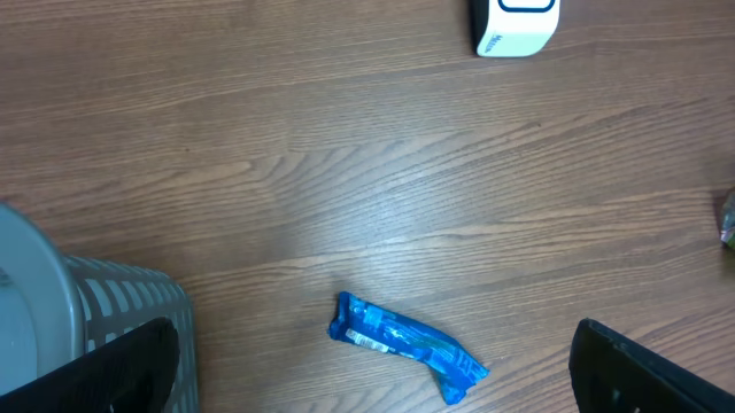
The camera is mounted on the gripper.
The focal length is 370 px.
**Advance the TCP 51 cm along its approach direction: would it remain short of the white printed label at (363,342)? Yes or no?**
no

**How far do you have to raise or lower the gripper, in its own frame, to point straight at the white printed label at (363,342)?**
down by 23.6 cm

